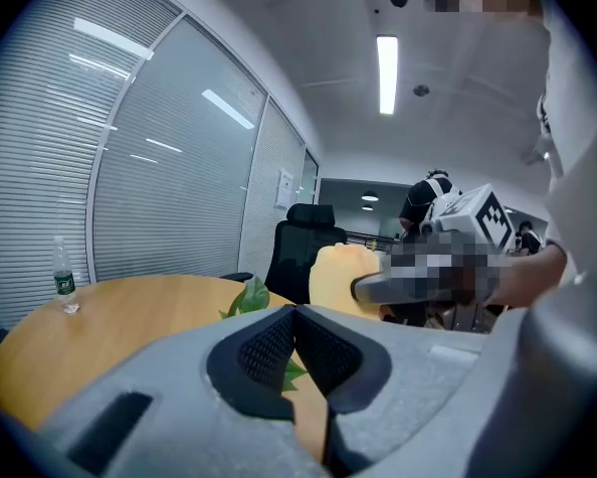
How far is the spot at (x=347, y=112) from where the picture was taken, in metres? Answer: It's about 2.427 metres away.
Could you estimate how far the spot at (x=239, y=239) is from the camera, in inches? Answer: The camera is 53.4 inches from the spot at (x=239, y=239).
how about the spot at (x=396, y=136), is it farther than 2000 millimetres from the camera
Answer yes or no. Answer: Yes.
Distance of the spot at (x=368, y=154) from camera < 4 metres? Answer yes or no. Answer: Yes.
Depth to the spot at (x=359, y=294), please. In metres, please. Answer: 0.137 metres.
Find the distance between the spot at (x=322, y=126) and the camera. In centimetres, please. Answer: 283.1 centimetres or so.
